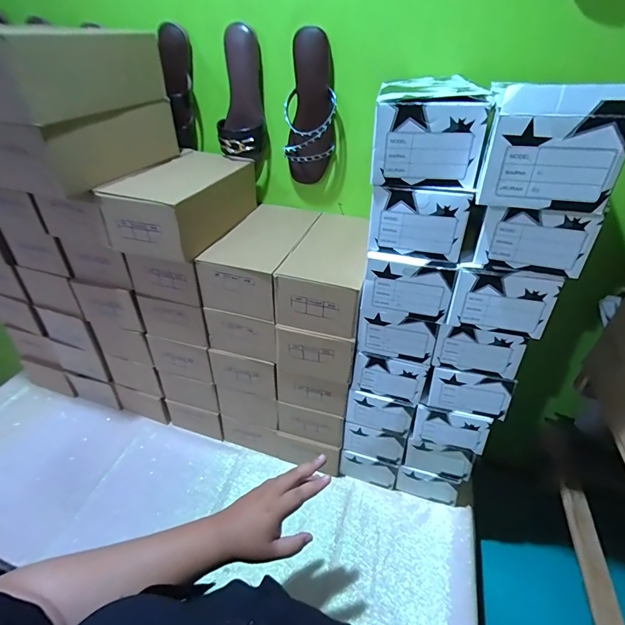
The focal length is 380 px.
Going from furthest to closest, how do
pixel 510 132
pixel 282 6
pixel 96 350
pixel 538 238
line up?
1. pixel 96 350
2. pixel 282 6
3. pixel 538 238
4. pixel 510 132

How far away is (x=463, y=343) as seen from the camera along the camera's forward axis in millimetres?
561

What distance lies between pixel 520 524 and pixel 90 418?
1.11 metres

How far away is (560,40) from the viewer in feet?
1.80

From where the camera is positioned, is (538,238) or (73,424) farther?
(73,424)

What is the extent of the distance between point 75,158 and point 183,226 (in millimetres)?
192

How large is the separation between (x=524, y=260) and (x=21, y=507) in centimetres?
103.9

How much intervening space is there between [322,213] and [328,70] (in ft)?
0.82

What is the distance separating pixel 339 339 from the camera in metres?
0.62

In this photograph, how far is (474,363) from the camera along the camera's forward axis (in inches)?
22.77

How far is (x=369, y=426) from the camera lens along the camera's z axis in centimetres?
72.8

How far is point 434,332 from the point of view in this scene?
1.843 ft

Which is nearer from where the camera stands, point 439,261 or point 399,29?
point 439,261

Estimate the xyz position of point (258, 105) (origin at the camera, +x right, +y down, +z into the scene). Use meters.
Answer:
(-0.104, -0.396, 0.719)

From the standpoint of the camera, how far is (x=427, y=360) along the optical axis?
1.971ft

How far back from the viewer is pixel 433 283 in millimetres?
508

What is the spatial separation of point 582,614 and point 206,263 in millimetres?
908

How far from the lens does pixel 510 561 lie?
2.601 feet

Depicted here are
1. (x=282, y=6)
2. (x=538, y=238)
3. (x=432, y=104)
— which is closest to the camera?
(x=432, y=104)

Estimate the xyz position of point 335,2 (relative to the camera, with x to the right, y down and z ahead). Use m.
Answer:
(0.037, -0.493, 0.598)

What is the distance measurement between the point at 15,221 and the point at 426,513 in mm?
979

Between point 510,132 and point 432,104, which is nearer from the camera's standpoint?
point 510,132

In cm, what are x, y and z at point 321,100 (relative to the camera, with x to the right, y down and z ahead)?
(1.5, -38.3, 67.8)
